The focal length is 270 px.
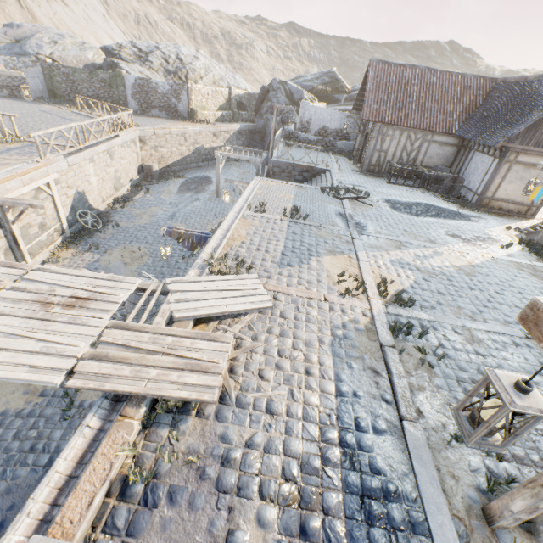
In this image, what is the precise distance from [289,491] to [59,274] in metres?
5.54

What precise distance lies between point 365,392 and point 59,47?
3805cm

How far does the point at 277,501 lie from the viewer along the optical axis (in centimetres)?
308

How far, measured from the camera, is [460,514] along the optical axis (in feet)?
10.5

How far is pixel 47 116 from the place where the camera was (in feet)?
63.1

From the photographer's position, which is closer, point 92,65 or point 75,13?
point 92,65

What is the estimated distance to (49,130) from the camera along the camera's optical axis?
11.2 m

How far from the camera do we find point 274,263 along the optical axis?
23.7 ft

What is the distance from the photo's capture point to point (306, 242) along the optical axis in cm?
849

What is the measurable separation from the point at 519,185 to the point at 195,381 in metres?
17.2

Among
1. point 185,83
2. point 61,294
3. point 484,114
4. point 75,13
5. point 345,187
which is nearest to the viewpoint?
point 61,294

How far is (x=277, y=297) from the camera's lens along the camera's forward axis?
19.9 feet

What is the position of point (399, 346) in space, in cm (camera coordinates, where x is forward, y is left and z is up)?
(532, -250, -147)

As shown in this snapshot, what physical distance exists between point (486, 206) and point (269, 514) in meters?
16.7

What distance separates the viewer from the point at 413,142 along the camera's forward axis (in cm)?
1642

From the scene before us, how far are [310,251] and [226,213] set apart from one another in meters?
10.9

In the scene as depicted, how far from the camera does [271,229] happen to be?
351 inches

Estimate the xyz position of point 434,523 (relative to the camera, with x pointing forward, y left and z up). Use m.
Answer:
(3.06, -1.84, -2.84)

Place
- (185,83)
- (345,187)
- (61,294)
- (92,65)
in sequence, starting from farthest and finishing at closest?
(92,65) → (185,83) → (345,187) → (61,294)

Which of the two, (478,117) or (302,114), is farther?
(302,114)

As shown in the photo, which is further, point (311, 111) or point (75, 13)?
point (75, 13)

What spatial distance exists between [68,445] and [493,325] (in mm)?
8148

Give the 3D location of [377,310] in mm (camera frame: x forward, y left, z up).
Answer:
(6051, -2354, -879)
